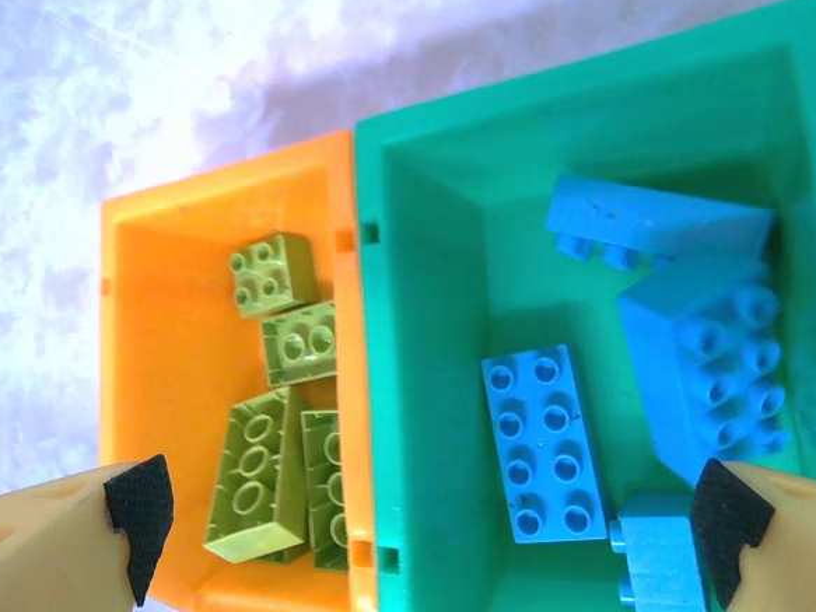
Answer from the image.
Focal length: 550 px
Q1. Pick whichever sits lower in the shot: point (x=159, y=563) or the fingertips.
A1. point (x=159, y=563)

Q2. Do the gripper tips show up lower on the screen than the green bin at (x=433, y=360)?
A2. yes

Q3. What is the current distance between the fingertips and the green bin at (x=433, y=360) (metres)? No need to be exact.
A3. 0.08 m

